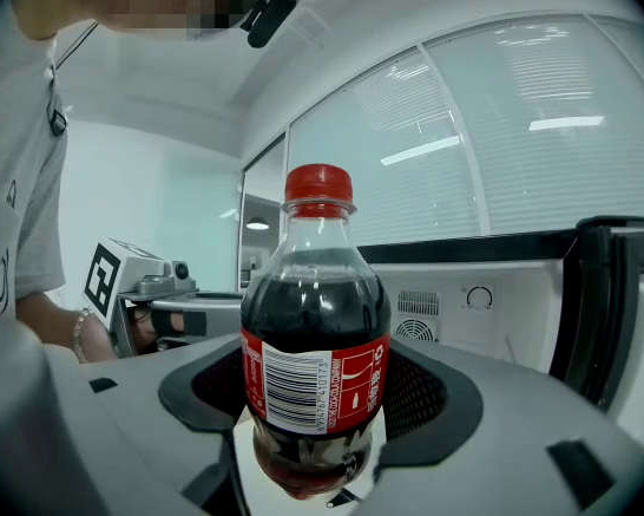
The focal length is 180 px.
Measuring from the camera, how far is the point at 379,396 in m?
0.07

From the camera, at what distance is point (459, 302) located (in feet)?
0.95

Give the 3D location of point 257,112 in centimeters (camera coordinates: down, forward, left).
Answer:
(-171.3, 165.3, 75.7)

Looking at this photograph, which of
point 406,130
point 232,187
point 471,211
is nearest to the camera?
point 471,211

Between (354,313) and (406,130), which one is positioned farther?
(406,130)

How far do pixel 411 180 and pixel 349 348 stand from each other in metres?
0.77

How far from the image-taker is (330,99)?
936 millimetres

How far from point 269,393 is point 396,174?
82.4 centimetres

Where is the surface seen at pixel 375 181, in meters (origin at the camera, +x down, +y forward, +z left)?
(-0.350, 0.759, -0.249)

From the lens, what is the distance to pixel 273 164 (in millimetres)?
1546

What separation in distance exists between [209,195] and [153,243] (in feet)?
2.43

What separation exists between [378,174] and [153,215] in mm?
1902

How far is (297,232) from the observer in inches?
3.19

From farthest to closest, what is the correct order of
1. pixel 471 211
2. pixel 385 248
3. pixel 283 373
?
pixel 471 211 → pixel 385 248 → pixel 283 373

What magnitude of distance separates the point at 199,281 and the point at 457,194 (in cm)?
203.3

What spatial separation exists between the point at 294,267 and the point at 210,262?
1.92 m

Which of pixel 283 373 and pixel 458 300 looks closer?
pixel 283 373

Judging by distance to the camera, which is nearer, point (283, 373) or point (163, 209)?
point (283, 373)

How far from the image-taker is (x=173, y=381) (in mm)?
44

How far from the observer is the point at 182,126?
4.470ft

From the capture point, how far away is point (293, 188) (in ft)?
0.26

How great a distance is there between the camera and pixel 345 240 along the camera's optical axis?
0.08 m

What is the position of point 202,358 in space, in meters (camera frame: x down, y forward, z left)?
(0.044, 0.062, 0.050)
